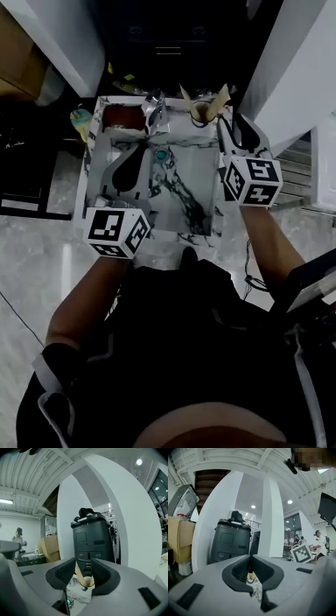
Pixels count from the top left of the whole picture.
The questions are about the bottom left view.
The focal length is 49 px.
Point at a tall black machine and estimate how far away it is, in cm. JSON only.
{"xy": [92, 538], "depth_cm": 57.5}
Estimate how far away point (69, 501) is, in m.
1.04
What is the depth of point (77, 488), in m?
1.64
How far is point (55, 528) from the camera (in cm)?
155.5
